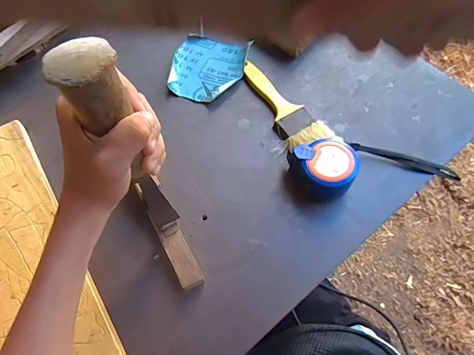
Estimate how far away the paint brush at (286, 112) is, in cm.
45.0
